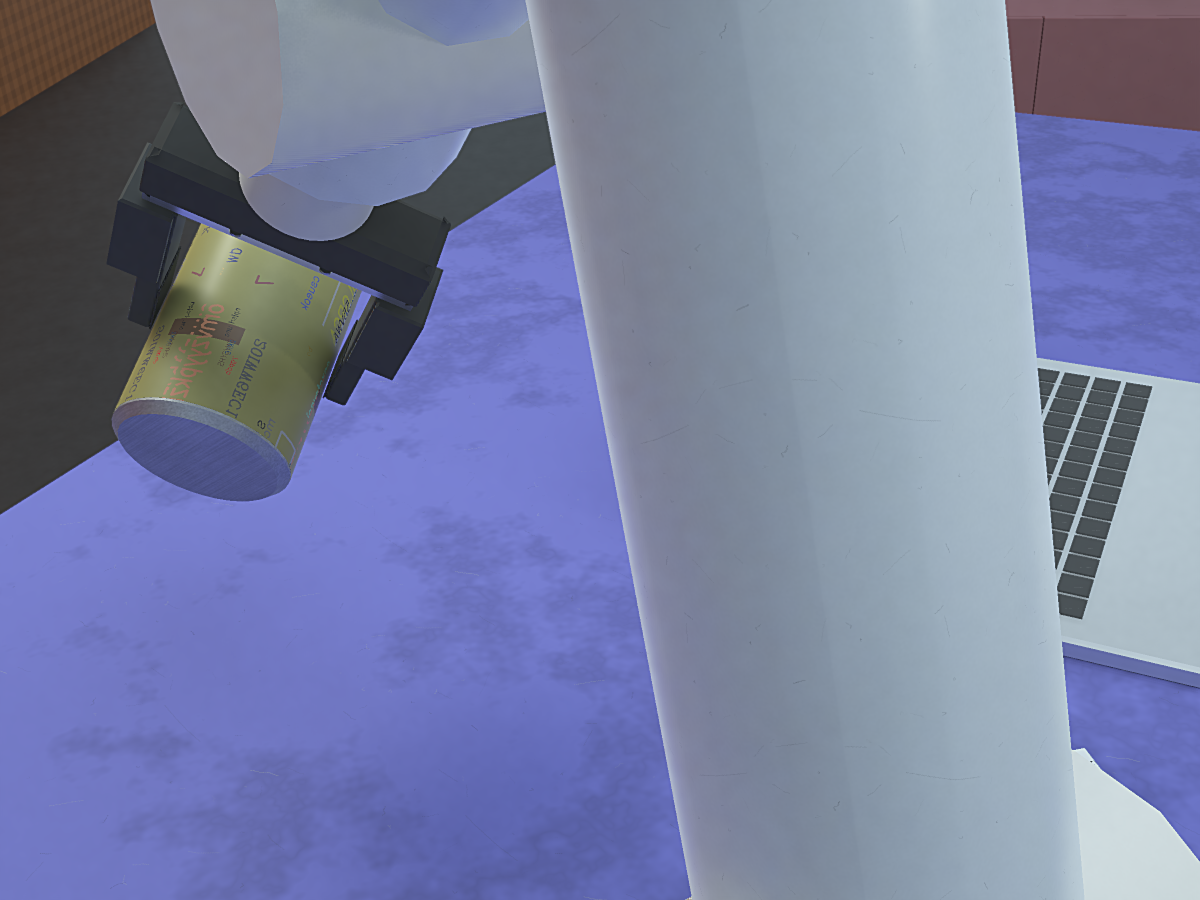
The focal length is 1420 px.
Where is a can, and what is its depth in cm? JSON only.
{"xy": [233, 370], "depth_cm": 55.3}
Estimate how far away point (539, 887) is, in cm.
57.5
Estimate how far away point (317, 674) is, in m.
0.699
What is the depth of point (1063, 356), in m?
0.966
